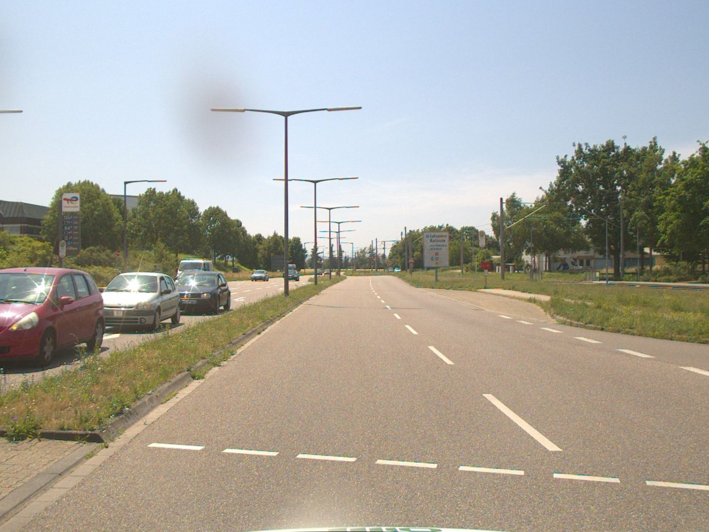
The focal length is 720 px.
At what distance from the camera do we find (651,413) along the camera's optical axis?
791cm

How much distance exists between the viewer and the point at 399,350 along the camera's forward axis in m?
14.0

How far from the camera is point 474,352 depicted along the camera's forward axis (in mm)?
13926

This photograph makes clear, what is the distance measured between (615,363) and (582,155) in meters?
64.0

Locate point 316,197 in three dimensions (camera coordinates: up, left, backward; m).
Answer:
(5.59, 3.29, -61.32)

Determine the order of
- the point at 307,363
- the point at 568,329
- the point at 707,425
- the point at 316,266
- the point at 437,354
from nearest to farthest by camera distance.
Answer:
the point at 707,425 < the point at 307,363 < the point at 437,354 < the point at 568,329 < the point at 316,266

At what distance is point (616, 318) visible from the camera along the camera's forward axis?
2017 centimetres

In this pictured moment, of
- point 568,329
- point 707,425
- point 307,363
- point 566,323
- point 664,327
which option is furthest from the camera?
point 566,323

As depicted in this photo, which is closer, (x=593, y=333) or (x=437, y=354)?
(x=437, y=354)

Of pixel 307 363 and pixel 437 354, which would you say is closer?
pixel 307 363

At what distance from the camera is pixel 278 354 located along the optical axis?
13290 mm

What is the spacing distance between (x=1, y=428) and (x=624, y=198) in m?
65.5

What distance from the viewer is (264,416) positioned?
7.68m

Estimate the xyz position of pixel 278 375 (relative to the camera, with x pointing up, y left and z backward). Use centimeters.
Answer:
(-156, 115, -1072)

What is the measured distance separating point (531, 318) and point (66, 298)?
17486 mm

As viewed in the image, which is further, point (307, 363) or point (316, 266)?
point (316, 266)

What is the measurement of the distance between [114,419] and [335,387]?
3400 mm

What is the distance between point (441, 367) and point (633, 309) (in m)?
13.2

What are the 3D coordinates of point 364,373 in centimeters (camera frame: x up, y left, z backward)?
(-157, -15, -1102)

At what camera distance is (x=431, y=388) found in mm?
9489

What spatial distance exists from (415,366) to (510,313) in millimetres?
17390

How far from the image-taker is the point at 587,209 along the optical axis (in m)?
72.8

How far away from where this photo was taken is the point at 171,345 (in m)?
12.2
